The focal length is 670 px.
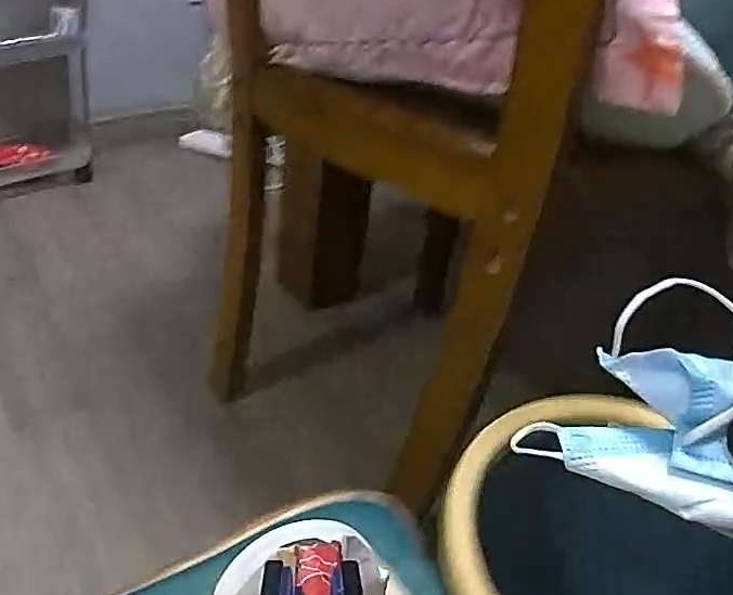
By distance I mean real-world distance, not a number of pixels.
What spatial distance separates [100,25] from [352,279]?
909 mm

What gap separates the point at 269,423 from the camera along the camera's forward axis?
0.78 metres

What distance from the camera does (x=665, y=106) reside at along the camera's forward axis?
1.143 feet

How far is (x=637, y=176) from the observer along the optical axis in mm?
482

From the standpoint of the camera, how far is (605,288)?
1197 millimetres

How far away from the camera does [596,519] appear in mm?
497

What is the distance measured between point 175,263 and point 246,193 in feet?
1.40

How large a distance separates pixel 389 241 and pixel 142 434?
627 millimetres

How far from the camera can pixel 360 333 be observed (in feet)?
3.16

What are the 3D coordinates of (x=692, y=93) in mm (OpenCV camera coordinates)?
(208, -139, 382)

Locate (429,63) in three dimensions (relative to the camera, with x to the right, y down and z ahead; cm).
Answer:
(4.6, -16.6, 44.9)

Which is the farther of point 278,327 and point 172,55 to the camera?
point 172,55

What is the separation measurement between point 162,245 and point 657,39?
0.94m

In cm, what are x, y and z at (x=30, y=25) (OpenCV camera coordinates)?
(-68.6, -61.5, 121.8)

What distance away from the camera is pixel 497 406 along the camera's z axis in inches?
34.00

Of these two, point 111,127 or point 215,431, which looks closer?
point 215,431

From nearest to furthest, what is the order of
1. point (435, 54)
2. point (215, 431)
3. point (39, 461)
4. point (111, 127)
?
point (435, 54)
point (39, 461)
point (215, 431)
point (111, 127)

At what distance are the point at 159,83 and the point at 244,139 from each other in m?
1.04

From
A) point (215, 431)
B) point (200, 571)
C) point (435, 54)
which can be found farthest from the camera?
point (215, 431)

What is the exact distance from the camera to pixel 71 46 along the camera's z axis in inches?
46.12

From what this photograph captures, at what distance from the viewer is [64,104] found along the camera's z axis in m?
1.35

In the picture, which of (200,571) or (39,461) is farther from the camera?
(39,461)

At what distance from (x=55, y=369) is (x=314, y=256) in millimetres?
389
